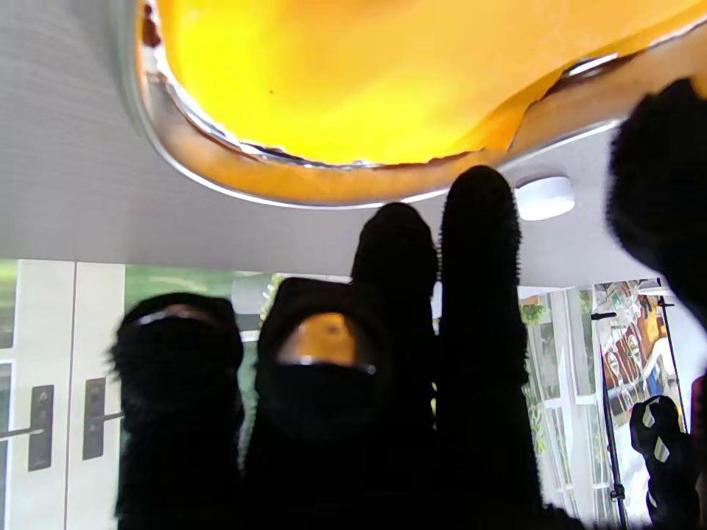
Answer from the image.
Which object has the greater depth, pixel (234, 263) or the orange-lined tray located at (311, 185)? pixel (234, 263)
I need the depth offset of pixel (12, 249) relative to pixel (380, 43), please. approx. 20.1 cm
For this image, determine the depth of pixel (38, 256). approx. 33.9 cm
